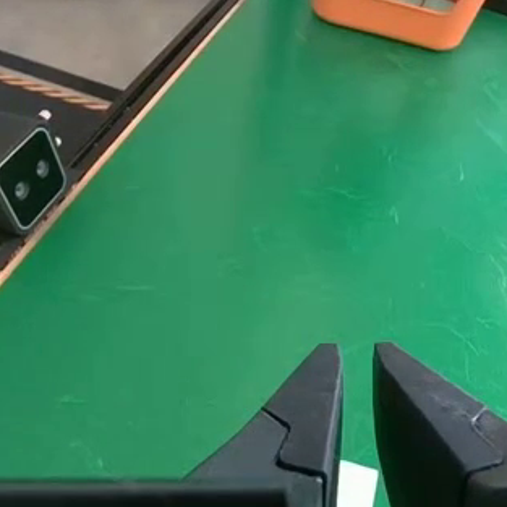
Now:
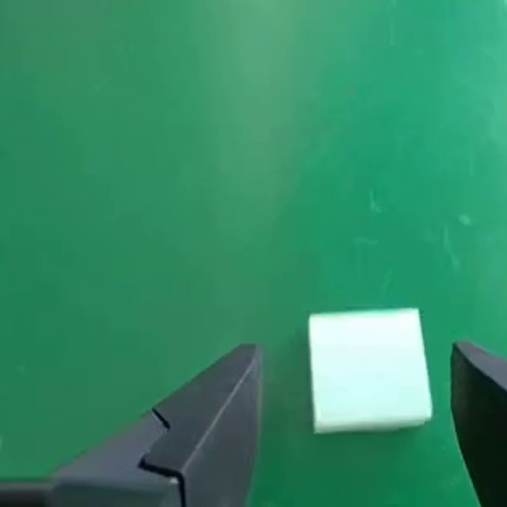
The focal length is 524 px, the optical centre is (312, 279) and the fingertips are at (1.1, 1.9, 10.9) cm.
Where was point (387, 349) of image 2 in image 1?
[359, 490]
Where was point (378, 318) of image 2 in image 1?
[361, 469]
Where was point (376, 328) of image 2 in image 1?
[358, 475]
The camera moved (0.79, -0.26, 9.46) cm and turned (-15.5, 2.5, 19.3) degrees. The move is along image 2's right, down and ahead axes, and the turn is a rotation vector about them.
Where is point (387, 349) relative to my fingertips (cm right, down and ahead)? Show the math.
Match in image 1: (359, 490)
Lens distortion: small, but the shift is too small to rely on once the turn is undone
Depth ≈ 14.7 cm
Right of the camera = (x − centre x) × depth / focal length = (387 − 312) × 14.7 / 524 = 2.1 cm
Down from the camera = (y − centre y) × depth / focal length = (349 − 279) × 14.7 / 524 = 2.0 cm
Offset = (right, down, depth) − fingertips = (2.1, 2.0, 14.7) − (1.1, 1.9, 10.9) = (1.0, 0.1, 3.8) cm
Is that point where the fingertips would close? no
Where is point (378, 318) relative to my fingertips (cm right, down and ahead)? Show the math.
Match in image 1: (361, 469)
Lens distortion: small, but the shift is too small to rely on once the turn is undone
Depth ≈ 15.0 cm
Right of the camera = (x − centre x) × depth / focal length = (378 − 312) × 15.0 / 524 = 1.9 cm
Down from the camera = (y − centre y) × depth / focal length = (318 − 279) × 15.0 / 524 = 1.1 cm
Offset = (right, down, depth) − fingertips = (1.9, 1.1, 15.0) − (1.1, 1.9, 10.9) = (0.8, -0.8, 4.1) cm
Is that point where the fingertips would close? no
